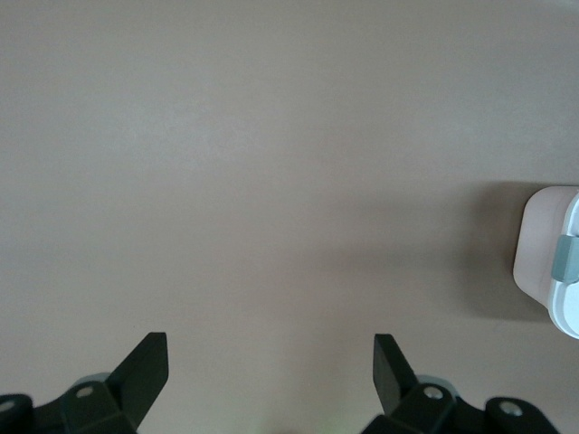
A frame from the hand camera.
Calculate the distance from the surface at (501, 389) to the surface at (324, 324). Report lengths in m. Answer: 0.371 m.
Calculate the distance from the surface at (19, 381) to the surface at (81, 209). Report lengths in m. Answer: 0.373 m.
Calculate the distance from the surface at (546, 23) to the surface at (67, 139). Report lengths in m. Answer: 0.830 m.
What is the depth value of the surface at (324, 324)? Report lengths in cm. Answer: 65.7 cm.
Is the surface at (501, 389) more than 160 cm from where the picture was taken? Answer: Nope.
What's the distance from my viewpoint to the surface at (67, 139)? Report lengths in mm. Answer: 608 mm.
